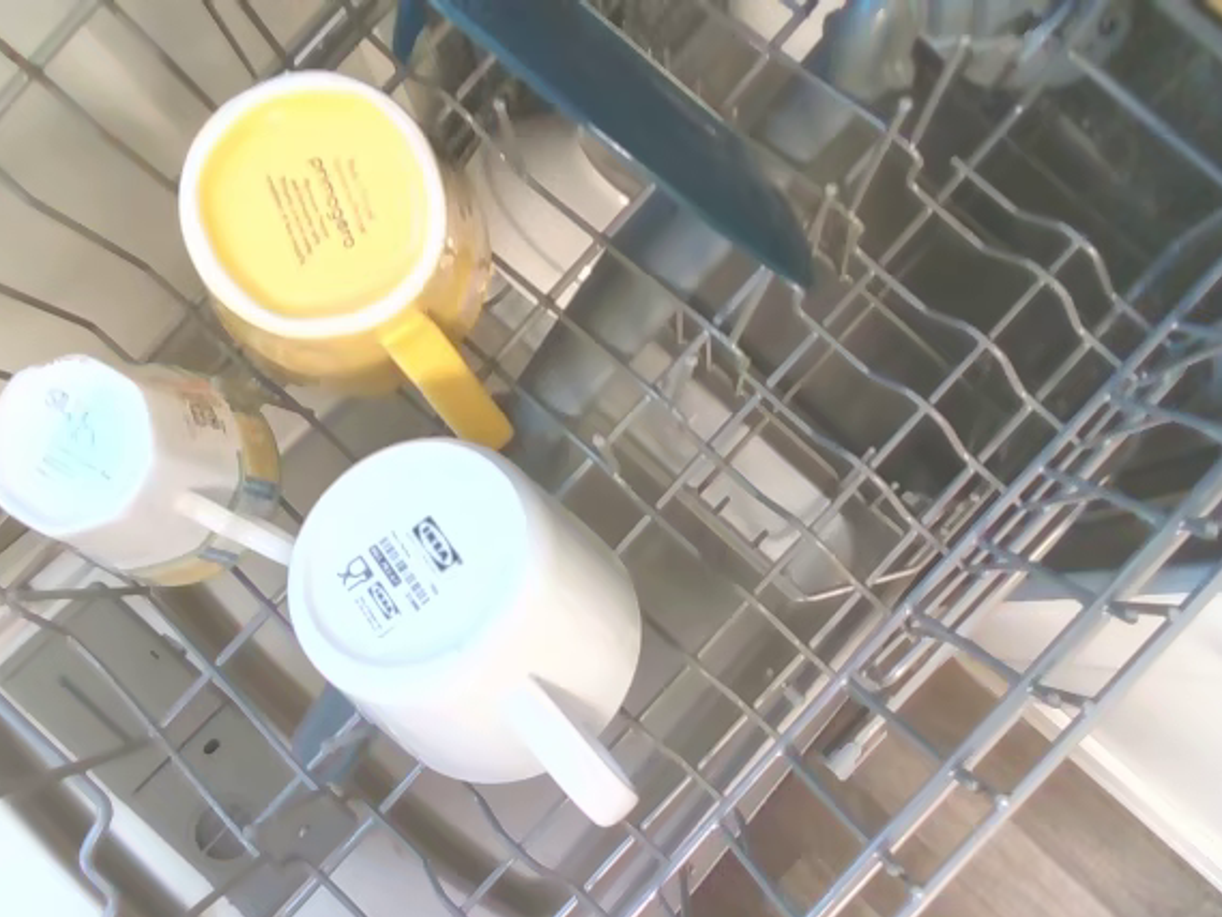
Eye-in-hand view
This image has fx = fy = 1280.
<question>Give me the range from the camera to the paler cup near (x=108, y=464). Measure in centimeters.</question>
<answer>~41.6 centimeters</answer>
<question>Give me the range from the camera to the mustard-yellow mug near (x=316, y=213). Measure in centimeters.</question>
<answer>~40.2 centimeters</answer>
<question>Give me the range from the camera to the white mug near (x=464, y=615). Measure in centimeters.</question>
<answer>~37.7 centimeters</answer>
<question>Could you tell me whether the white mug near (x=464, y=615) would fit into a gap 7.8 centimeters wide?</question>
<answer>No</answer>
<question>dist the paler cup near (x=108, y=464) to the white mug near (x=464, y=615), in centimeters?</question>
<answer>~13.2 centimeters</answer>
